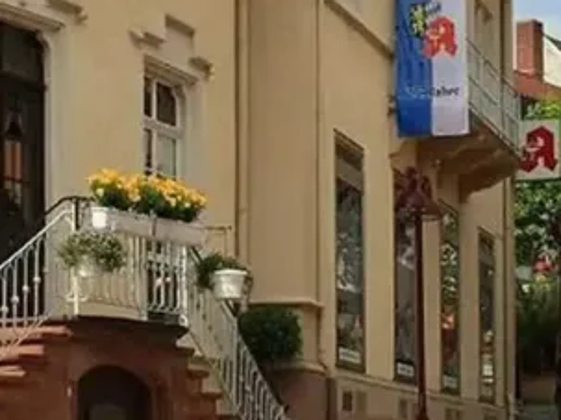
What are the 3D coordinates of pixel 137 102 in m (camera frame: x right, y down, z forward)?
(-1.41, -1.06, 21.43)

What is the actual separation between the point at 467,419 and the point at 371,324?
604cm

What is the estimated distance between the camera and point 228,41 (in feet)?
77.6

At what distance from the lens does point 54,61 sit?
66.4ft

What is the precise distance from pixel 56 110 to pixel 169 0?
261 cm

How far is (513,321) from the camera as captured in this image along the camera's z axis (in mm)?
37027

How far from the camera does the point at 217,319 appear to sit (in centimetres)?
2091

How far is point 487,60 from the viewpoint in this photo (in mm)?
33738

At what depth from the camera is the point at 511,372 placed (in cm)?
3571

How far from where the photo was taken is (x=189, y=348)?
20040 mm

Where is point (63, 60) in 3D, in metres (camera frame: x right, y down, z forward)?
(-2.02, -1.40, 20.25)

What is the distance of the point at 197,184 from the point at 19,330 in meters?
5.45

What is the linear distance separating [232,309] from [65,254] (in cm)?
413

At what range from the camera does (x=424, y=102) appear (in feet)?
91.1

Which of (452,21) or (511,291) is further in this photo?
(511,291)

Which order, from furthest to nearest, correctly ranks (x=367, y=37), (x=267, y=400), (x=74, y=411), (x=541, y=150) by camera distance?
(x=541, y=150) → (x=367, y=37) → (x=267, y=400) → (x=74, y=411)

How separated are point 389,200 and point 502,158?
17.3 feet

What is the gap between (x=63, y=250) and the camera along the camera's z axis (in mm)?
17852

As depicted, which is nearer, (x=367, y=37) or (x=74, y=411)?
(x=74, y=411)

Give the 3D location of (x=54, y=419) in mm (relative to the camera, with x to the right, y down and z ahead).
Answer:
(-1826, 1695, 17543)

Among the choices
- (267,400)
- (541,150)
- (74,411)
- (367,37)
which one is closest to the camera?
(74,411)

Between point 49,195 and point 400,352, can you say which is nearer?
point 49,195

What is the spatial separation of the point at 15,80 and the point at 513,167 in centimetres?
1494
